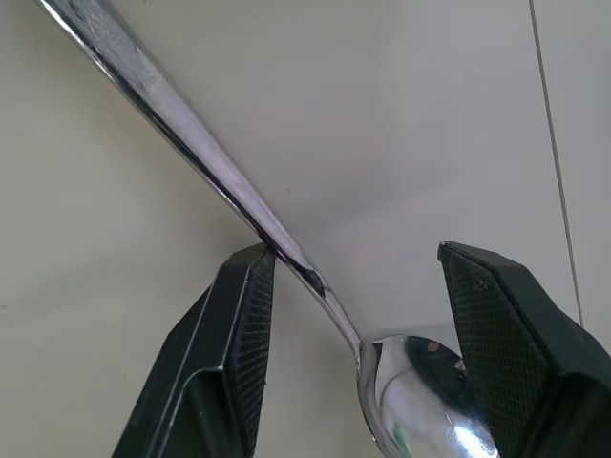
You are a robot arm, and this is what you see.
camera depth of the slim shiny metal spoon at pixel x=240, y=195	91 mm
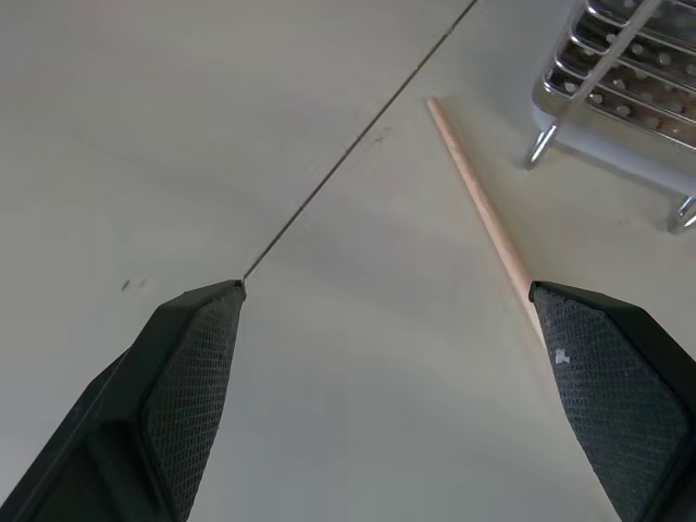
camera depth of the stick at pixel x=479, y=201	161 mm
